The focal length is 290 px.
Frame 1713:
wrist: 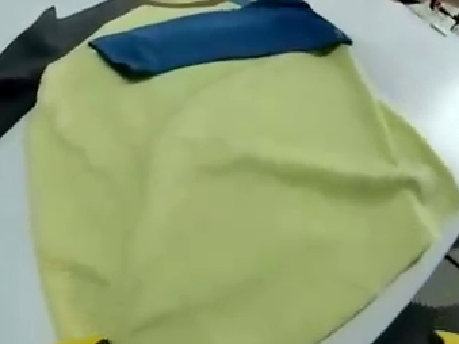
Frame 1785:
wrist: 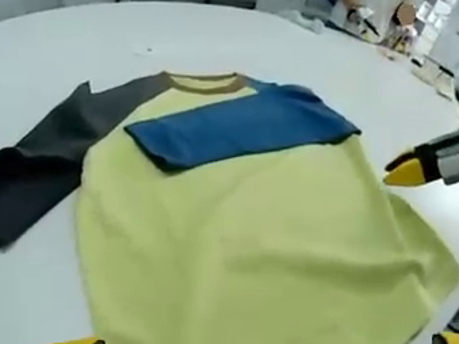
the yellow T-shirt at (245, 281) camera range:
8 inches
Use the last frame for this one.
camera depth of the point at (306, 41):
34 inches
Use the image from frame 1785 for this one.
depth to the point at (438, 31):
135 inches
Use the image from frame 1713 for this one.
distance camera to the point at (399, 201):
8 inches
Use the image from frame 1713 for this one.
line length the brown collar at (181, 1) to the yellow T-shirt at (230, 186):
12 inches
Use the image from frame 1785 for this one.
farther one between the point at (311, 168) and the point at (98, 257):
the point at (311, 168)
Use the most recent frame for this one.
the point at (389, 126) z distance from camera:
19 inches
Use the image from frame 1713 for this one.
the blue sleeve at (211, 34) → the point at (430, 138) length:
11 inches
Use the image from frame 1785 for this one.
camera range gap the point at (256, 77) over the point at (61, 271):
12 inches
